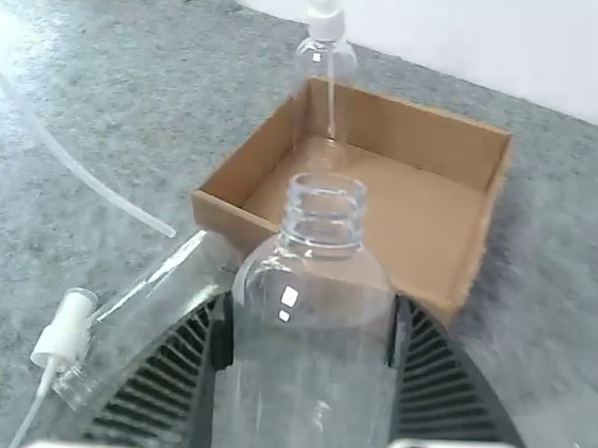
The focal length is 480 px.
Which sits closer to the camera, pixel (40, 254) or the open bottle at (317, 266), in this frame?
The open bottle at (317, 266)
depth of pixel (1, 36)
A rough figure will do.
Approx. 54 cm
Is the distance from the camera to pixel (564, 260) greater than the distance to pixel (12, 177)? (Y/N)
N
Which one's nearer, pixel (170, 350) or pixel (34, 303)?
Pixel (170, 350)
What's the distance to pixel (446, 203) from the camera position? A rough figure will do.
Approx. 37 cm
Find the real distance, not the image one, between pixel (446, 203) and the open bottle at (317, 266). A rough figure will do.
Approx. 27 cm
Estimate, in the real 3D scene, the distance from pixel (1, 36) to pixel (12, 177). A rough figure will do.
Approx. 26 cm
